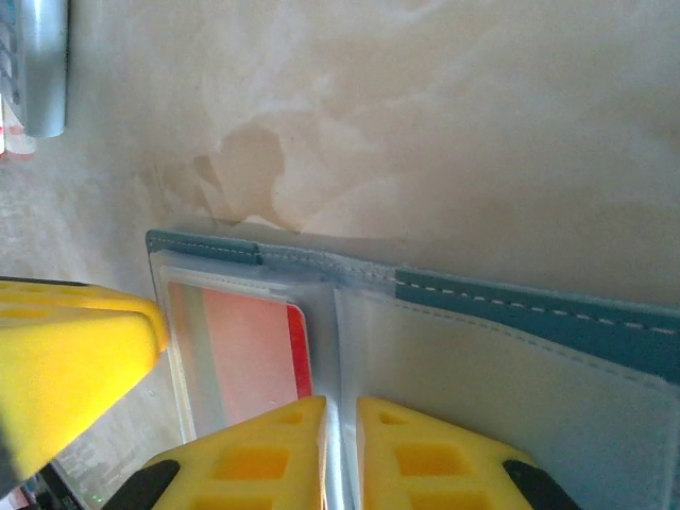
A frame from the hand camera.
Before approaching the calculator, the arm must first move 10.9cm left and 8.3cm up.
